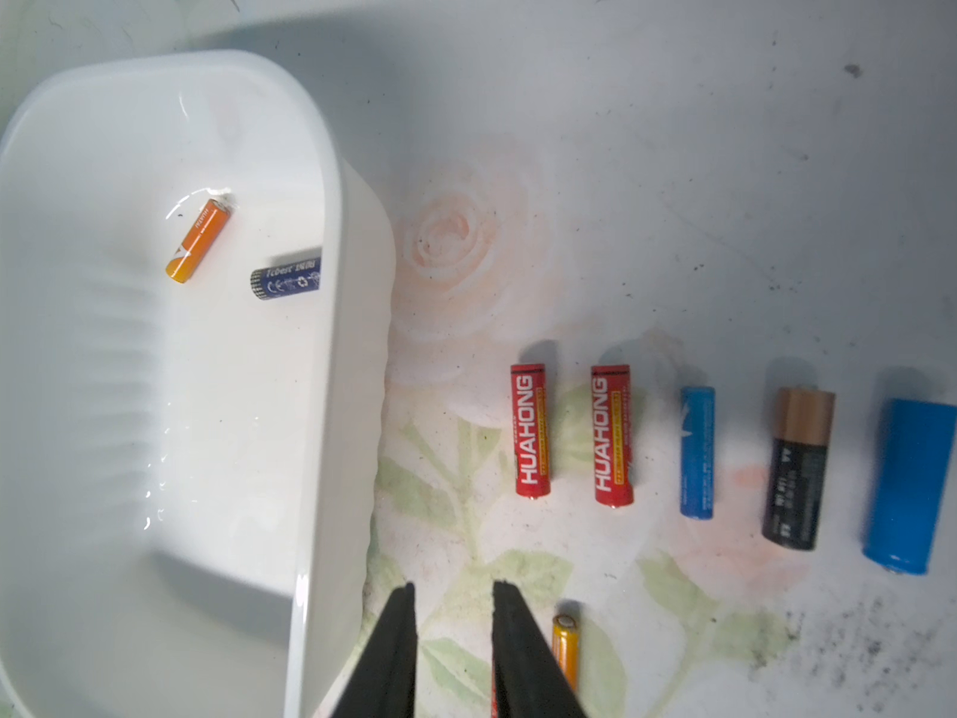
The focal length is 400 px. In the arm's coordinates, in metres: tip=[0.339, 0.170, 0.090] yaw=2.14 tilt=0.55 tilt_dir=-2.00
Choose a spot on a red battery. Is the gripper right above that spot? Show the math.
Red battery: pixel (607, 377)
Going straight down, the gripper lands at: (501, 495)
Offset right in the picture ≈ 0.040 m
Offset up in the picture ≈ 0.047 m
Picture right, in the arm's axes = (cos(yaw), sin(yaw)) = (cos(2.14), sin(2.14)) = (-0.539, 0.842)
Picture up, in the arm's axes = (-sin(yaw), cos(yaw)) = (-0.842, -0.539)
Move = offset right × picture right + offset up × picture up = 0.040 × (-0.539, 0.842) + 0.047 × (-0.842, -0.539) = (-0.061, 0.008) m
Goal = tip + move = (0.339, 0.170) + (-0.061, 0.008) = (0.278, 0.178) m
Distance to move = √((-0.061)² + 0.008²) = 0.062 m
Lined up (within 0.02 m)? 0.062 ≥ 0.02, so no
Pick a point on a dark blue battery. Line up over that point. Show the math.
Dark blue battery: pixel (695, 395)
Going straight down, the gripper lands at: (501, 495)
Offset right in the picture ≈ 0.069 m
Offset up in the picture ≈ 0.041 m
Picture right, in the arm's axes = (cos(yaw), sin(yaw)) = (cos(2.14), sin(2.14)) = (-0.539, 0.842)
Picture up, in the arm's axes = (-sin(yaw), cos(yaw)) = (-0.842, -0.539)
Move = offset right × picture right + offset up × picture up = 0.069 × (-0.539, 0.842) + 0.041 × (-0.842, -0.539) = (-0.072, 0.036) m
Goal = tip + move = (0.339, 0.170) + (-0.072, 0.036) = (0.267, 0.206) m
Distance to move = √((-0.072)² + 0.036²) = 0.080 m
Lined up before moving (within 0.02 m)? 0.080 ≥ 0.02, so no
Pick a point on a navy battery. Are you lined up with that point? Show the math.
Navy battery: pixel (292, 277)
Going straight down, the gripper lands at: (501, 495)
Offset right in the picture ≈ -0.094 m
Offset up in the picture ≈ 0.087 m
Picture right, in the arm's axes = (cos(yaw), sin(yaw)) = (cos(2.14), sin(2.14)) = (-0.539, 0.842)
Picture up, in the arm's axes = (-sin(yaw), cos(yaw)) = (-0.842, -0.539)
Move = offset right × picture right + offset up × picture up = -0.094 × (-0.539, 0.842) + 0.087 × (-0.842, -0.539) = (-0.023, -0.126) m
Goal = tip + move = (0.339, 0.170) + (-0.023, -0.126) = (0.316, 0.044) m
Distance to move = √((-0.023)² + (-0.126)²) = 0.128 m
Lined up (within 0.02 m)? 0.128 ≥ 0.02, so no
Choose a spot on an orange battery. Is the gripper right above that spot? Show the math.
Orange battery: pixel (217, 213)
Going straight down, the gripper lands at: (501, 495)
Offset right in the picture ≈ -0.137 m
Offset up in the picture ≈ 0.120 m
Picture right, in the arm's axes = (cos(yaw), sin(yaw)) = (cos(2.14), sin(2.14)) = (-0.539, 0.842)
Picture up, in the arm's axes = (-sin(yaw), cos(yaw)) = (-0.842, -0.539)
Move = offset right × picture right + offset up × picture up = -0.137 × (-0.539, 0.842) + 0.120 × (-0.842, -0.539) = (-0.027, -0.180) m
Goal = tip + move = (0.339, 0.170) + (-0.027, -0.180) = (0.312, -0.010) m
Distance to move = √((-0.027)² + (-0.180)²) = 0.182 m
Lined up (within 0.02 m)? 0.182 ≥ 0.02, so no
